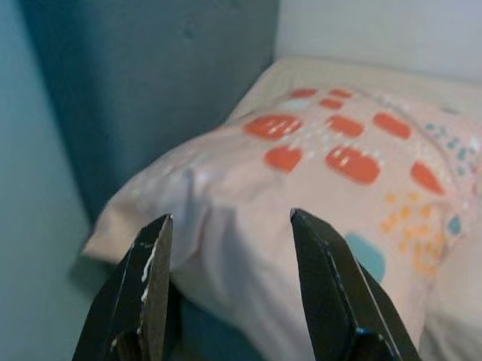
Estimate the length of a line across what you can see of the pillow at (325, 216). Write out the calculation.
True size ≈ 30.8 cm
Endpoints: (197, 137), (432, 282)
Size in pixels = √((432 − 197)² + (282 − 137)²) = 276 px
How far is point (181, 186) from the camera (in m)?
0.394
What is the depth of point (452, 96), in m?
0.892
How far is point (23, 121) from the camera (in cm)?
39.2
